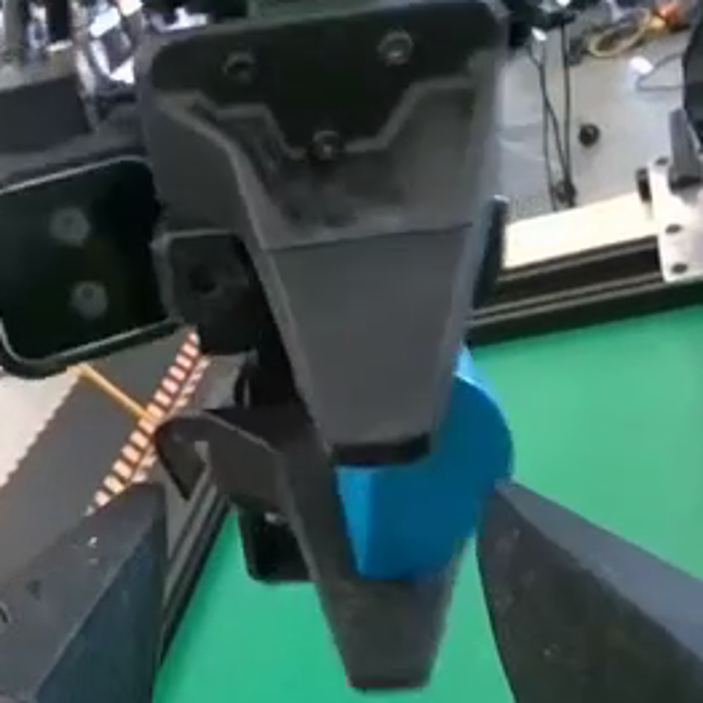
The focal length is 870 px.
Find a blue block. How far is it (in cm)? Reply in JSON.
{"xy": [431, 490], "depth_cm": 12.9}
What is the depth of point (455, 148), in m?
0.129
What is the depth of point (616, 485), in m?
0.449
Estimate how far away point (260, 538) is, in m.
0.215
